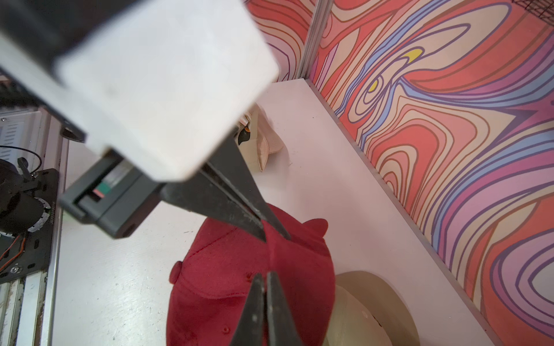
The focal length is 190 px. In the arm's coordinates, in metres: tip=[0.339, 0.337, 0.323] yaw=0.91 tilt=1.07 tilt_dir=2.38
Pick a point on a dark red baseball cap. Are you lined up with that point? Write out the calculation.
Dark red baseball cap: at (226, 257)
Going straight down, the gripper lands at: (237, 304)
Gap right in the image ≈ -0.023 m
Gap up in the image ≈ 0.020 m
Image right, in the arm's axes = (cos(yaw), sin(yaw)) = (cos(0.91), sin(0.91)) = (0.614, 0.790)
Image up, in the arm's axes = (-sin(yaw), cos(yaw)) = (-0.790, 0.614)
Move = gap right × image right + gap up × image up = -0.023 × (0.614, 0.790) + 0.020 × (-0.790, 0.614) = (-0.030, -0.006) m
New position = tip + move = (0.339, 0.337) + (-0.030, -0.006) = (0.309, 0.331) m
Distance to move = √((-0.030)² + (-0.006)²) = 0.031 m
Lined up (within 0.02 m)? 0.031 ≥ 0.02, so no
